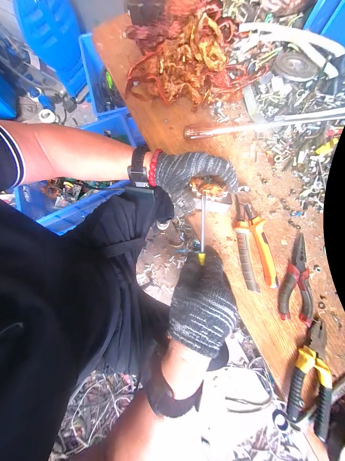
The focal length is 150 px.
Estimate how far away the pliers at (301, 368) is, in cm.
24.2
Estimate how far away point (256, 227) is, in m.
0.271
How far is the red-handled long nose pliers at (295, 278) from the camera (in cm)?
27.1
